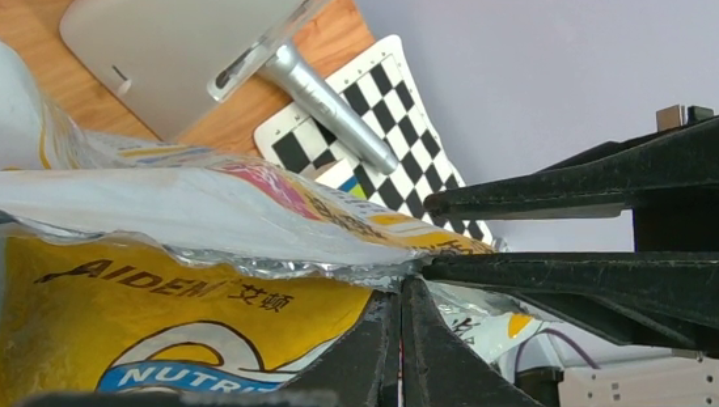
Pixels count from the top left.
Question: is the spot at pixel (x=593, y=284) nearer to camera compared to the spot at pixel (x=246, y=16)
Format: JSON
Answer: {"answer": true}

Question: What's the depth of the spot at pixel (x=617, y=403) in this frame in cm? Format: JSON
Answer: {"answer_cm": 52.4}

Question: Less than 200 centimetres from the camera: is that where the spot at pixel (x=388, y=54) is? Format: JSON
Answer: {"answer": true}

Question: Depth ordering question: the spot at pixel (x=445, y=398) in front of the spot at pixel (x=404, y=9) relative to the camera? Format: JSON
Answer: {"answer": true}

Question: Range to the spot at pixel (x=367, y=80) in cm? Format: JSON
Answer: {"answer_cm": 69.0}

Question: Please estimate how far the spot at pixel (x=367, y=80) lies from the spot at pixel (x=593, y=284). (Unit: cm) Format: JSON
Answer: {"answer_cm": 59.0}

